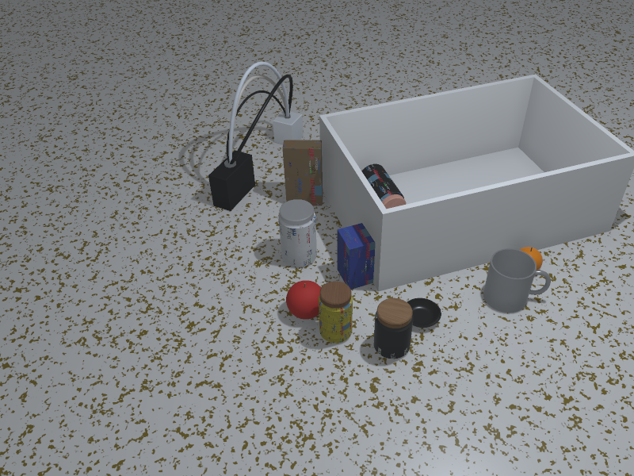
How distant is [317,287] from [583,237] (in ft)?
2.201

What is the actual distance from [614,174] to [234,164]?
88.4 centimetres

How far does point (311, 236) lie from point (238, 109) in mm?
414

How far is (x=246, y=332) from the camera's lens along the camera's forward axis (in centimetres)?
128.4

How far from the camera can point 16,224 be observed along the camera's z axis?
156.8 cm

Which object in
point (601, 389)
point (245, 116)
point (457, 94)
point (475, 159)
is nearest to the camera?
point (601, 389)

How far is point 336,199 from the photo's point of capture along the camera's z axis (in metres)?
1.526

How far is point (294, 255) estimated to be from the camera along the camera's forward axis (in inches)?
54.87

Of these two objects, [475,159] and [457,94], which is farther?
[475,159]

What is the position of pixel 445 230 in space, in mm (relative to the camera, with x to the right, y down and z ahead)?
(271, -16, 1303)

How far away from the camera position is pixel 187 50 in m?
2.302

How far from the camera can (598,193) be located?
1.386 metres

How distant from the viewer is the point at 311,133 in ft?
6.070

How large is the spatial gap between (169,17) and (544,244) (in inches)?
71.71

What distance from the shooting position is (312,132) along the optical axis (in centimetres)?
185.3

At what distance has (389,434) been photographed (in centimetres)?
110.2

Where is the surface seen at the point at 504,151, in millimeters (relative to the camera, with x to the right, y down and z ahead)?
(529, -243, 1747)

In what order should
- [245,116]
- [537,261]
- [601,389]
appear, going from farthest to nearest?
1. [245,116]
2. [537,261]
3. [601,389]

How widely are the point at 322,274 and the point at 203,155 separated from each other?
0.597 meters

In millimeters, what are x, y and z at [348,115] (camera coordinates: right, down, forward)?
(76, -299, 1512)

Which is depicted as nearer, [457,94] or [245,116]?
[457,94]

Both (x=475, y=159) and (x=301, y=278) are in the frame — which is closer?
(x=301, y=278)

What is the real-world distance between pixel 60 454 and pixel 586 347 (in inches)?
39.83
